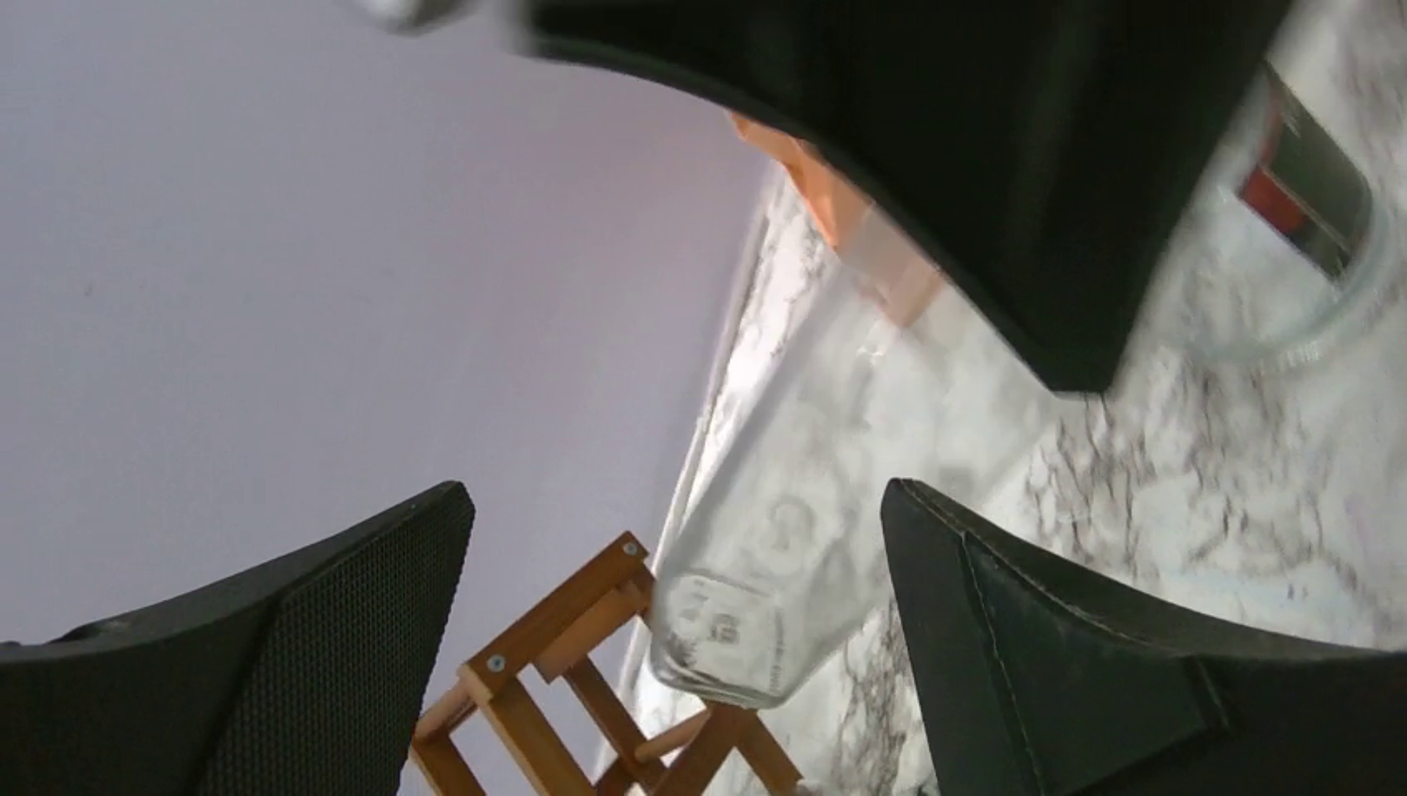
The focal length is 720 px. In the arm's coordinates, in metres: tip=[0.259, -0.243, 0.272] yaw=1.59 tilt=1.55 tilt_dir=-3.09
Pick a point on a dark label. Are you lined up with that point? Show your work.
Dark label: pixel (1306, 191)
Where the gripper would land if lowered vertically: (1295, 684)
Offset right in the picture: about 0.096 m
Offset up in the picture: about 0.134 m
Picture right, in the arm's axes = (cos(yaw), sin(yaw)) = (cos(1.59), sin(1.59)) = (-0.019, 1.000)
Picture up, in the arm's axes = (-sin(yaw), cos(yaw)) = (-1.000, -0.019)
Move = offset right * picture right + offset up * picture up = 0.096 * (-0.019, 1.000) + 0.134 * (-1.000, -0.019) = (-0.136, 0.093) m
New position = tip + move = (0.259, -0.243) + (-0.136, 0.093) = (0.123, -0.150) m
Distance to move = sqrt((-0.136)^2 + 0.093^2) = 0.165 m
Lined up (within 0.02 m)? 0.165 >= 0.02, so no
